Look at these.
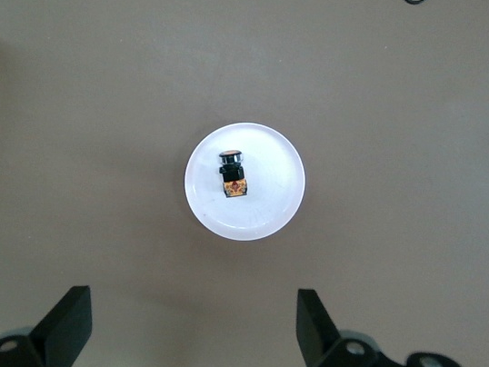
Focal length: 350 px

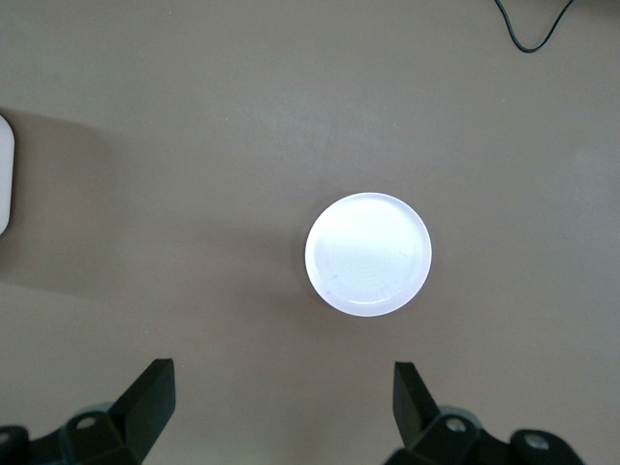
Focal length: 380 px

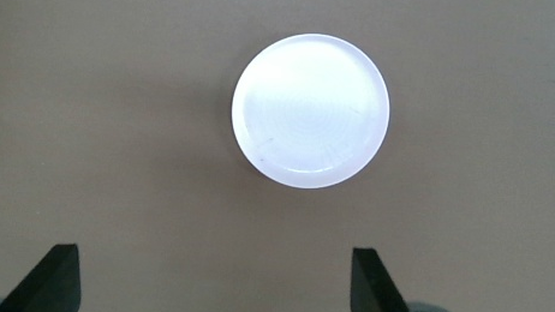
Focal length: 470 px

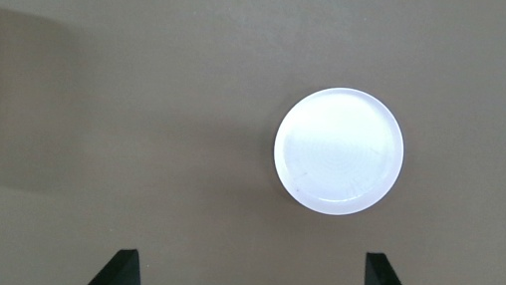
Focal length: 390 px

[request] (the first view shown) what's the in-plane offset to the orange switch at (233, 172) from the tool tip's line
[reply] Slide 0.033 meters right and 0.014 meters up.
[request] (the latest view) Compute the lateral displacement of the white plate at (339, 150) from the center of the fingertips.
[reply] 0.099 meters right, more or less.
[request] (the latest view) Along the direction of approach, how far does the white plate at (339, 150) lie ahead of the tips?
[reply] Looks like 0.397 meters.
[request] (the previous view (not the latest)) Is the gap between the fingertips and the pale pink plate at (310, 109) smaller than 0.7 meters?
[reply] Yes.
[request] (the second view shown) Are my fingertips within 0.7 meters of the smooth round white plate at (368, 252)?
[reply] Yes.
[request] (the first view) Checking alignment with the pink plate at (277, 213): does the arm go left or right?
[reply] Pretty sure it's right.
